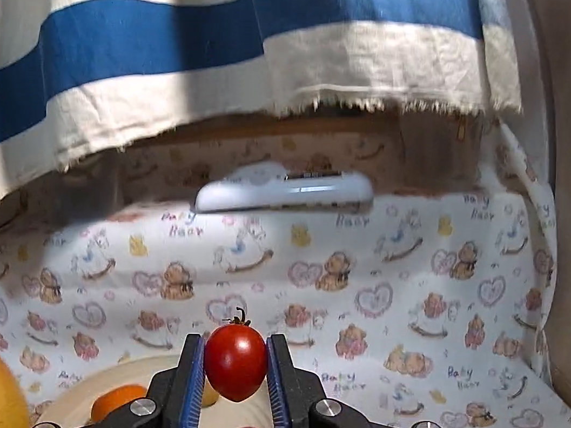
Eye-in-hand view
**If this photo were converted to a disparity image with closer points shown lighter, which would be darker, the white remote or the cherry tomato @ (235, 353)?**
the white remote

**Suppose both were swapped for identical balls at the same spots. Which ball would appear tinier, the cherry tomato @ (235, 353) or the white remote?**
the white remote

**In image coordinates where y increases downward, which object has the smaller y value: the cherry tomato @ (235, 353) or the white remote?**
the white remote

